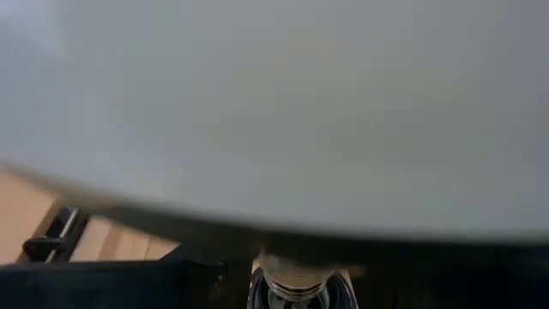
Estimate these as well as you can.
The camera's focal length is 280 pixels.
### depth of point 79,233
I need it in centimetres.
55.5 centimetres.

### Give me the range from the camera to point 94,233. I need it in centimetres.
55.8 centimetres.

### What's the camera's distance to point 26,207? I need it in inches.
23.3 inches.

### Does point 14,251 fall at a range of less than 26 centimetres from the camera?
No.

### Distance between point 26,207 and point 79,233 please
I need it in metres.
0.154 metres.

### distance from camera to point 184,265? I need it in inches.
1.4 inches.

